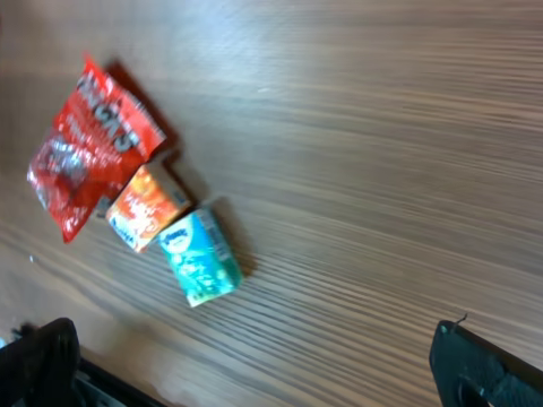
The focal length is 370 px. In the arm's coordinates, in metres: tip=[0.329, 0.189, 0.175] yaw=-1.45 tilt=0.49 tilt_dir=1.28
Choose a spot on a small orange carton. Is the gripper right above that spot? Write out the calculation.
Small orange carton: pixel (151, 202)
Where the gripper would land: (373, 197)
Offset right in the picture ≈ -0.181 m
Offset up in the picture ≈ -0.018 m
Picture right, in the arm's axes = (cos(yaw), sin(yaw)) = (cos(-1.45), sin(-1.45)) = (0.121, -0.993)
Picture up, in the arm's axes = (-sin(yaw), cos(yaw)) = (0.993, 0.121)
Move = offset right × picture right + offset up × picture up = -0.181 × (0.121, -0.993) + (-0.018) × (0.993, 0.121) = (-0.040, 0.178) m
Target = tip + move = (0.329, 0.189) + (-0.040, 0.178) = (0.289, 0.367) m
Distance to move = √((-0.040)² + 0.178²) = 0.182 m
Lined up (within 0.02 m)? 0.182 ≥ 0.02, so no
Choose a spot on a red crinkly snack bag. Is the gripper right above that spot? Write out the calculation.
Red crinkly snack bag: pixel (105, 136)
Where the gripper would land: (373, 197)
Offset right in the picture ≈ -0.227 m
Offset up in the picture ≈ 0.037 m
Picture right, in the arm's axes = (cos(yaw), sin(yaw)) = (cos(-1.45), sin(-1.45)) = (0.121, -0.993)
Picture up, in the arm's axes = (-sin(yaw), cos(yaw)) = (0.993, 0.121)
Move = offset right × picture right + offset up × picture up = -0.227 × (0.121, -0.993) + 0.037 × (0.993, 0.121) = (0.009, 0.230) m
Target = tip + move = (0.329, 0.189) + (0.009, 0.230) = (0.338, 0.419) m
Distance to move = √(0.009² + 0.230²) = 0.230 m
Lined up (within 0.02 m)? 0.230 ≥ 0.02, so no
